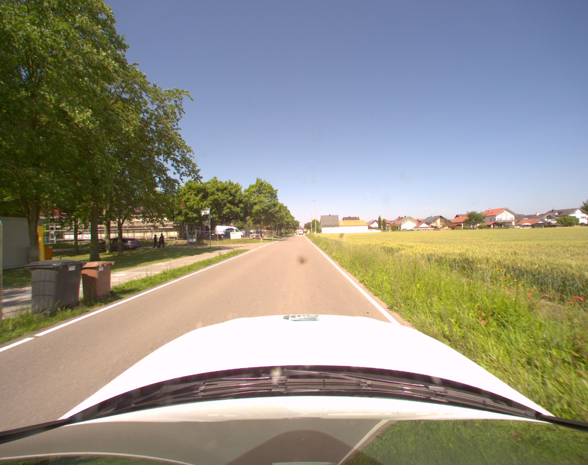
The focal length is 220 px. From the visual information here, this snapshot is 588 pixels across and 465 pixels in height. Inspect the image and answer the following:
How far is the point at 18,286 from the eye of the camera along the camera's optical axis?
692cm

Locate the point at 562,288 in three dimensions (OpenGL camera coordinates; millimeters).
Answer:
(4916, -1047, -4087)

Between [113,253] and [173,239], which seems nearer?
[113,253]

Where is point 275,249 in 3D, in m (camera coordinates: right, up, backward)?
(-1.93, -1.60, -19.13)

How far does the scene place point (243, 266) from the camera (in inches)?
394

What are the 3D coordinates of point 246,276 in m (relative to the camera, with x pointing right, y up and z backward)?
(-1.80, -1.56, -7.64)

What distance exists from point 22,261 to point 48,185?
8986mm

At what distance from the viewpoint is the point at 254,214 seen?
36161mm

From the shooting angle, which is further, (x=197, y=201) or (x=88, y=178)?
(x=197, y=201)

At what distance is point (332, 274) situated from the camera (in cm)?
779

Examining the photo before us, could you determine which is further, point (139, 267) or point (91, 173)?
point (91, 173)

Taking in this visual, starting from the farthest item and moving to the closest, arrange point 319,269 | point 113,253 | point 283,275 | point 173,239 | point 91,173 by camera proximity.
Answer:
point 173,239 → point 113,253 → point 91,173 → point 319,269 → point 283,275

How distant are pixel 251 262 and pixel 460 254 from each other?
859 centimetres

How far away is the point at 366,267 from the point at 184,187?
32527mm

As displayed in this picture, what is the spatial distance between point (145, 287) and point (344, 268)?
22.3 ft

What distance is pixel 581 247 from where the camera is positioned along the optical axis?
914 centimetres

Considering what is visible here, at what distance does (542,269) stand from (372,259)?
3.82 m

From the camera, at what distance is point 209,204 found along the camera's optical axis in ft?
114

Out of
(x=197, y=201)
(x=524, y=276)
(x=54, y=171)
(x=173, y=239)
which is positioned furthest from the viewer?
(x=173, y=239)

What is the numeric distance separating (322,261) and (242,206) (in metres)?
24.7

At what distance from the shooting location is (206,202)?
31.6 metres

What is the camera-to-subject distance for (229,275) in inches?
306

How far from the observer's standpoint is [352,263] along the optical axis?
347 inches
